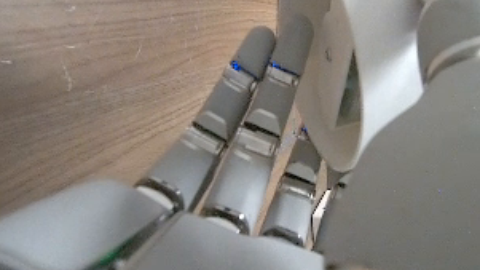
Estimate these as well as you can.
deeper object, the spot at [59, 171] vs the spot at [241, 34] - the spot at [241, 34]
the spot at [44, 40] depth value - 26.0 cm
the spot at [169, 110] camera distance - 36.8 cm
